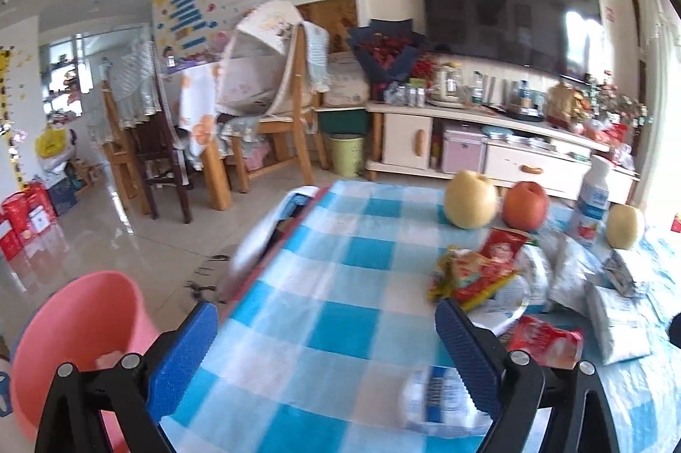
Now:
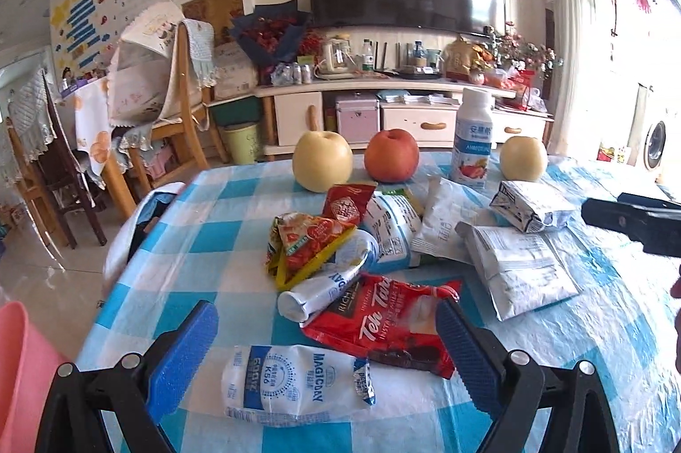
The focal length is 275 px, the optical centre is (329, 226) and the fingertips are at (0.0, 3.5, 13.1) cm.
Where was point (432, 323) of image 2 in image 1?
[563, 360]
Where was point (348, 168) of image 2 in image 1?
[493, 211]
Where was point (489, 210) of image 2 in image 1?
[600, 272]
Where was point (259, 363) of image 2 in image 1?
[440, 383]
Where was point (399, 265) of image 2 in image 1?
[537, 309]
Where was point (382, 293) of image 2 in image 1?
[532, 332]
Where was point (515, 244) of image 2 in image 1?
[618, 305]
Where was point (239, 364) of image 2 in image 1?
[420, 382]
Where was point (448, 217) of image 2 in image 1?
[574, 274]
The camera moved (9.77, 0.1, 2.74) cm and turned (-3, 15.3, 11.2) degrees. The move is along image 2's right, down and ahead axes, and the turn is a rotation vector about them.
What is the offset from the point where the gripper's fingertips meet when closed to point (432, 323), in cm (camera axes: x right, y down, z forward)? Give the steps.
Match in image 1: (563, 360)
Lens distortion: too large to triangulate
Depth by eye ≈ 17.1 cm
Right of the camera ≈ 7.1 cm
Down from the camera ≈ 6.7 cm
Offset = (right, down, depth) − fingertips = (7.1, 6.7, 17.1) − (0.0, 3.5, 13.1) = (7.1, 3.2, 4.0) cm
Between the fingers? no
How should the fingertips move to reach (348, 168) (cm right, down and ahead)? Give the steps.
Match in image 1: (493, 211)
Lens distortion: too large to triangulate
Depth by eye ≈ 34.7 cm
Right of the camera ≈ 2.5 cm
Down from the camera ≈ -7.5 cm
Offset = (right, down, depth) − fingertips = (2.5, -7.5, 34.7) − (0.0, 3.5, 13.1) = (2.5, -11.0, 21.6) cm
Between the fingers? no
